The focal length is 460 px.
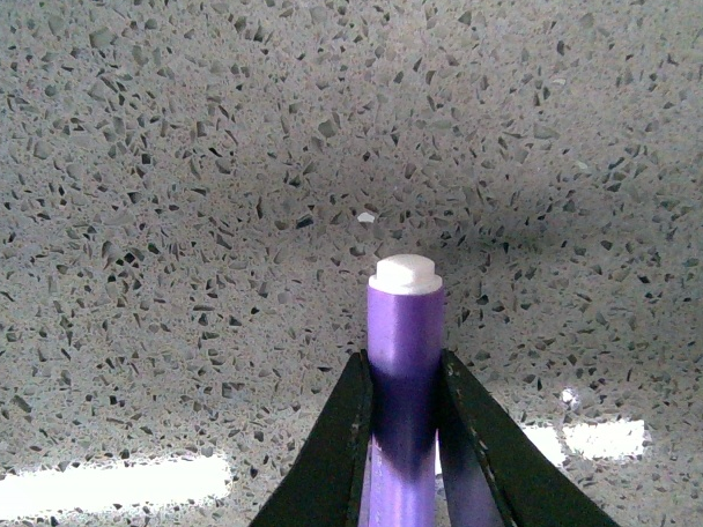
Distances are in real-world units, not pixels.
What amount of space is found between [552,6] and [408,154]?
0.044 metres

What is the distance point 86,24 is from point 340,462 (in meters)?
0.101

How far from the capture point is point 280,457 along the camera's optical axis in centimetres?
11.3

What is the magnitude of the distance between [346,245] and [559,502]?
2.55 inches

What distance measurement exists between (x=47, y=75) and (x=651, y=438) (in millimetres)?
165

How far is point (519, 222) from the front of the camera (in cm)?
10.6

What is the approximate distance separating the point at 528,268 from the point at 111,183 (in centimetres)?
9.7

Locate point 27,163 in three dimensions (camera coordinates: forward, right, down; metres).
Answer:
(0.101, -0.071, -0.022)

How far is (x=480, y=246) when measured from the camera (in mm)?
106

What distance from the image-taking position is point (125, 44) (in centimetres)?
9.8

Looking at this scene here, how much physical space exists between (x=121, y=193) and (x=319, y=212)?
0.144 ft

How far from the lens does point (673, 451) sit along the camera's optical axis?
115 millimetres

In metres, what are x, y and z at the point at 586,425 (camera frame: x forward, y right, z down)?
(0.114, 0.059, 0.041)

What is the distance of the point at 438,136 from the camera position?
4.03 inches

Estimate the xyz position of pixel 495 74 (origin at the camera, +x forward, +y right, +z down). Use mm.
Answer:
(101, 31, -41)

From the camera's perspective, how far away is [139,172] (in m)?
0.102

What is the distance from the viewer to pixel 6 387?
4.26 inches

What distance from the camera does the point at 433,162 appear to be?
103 mm
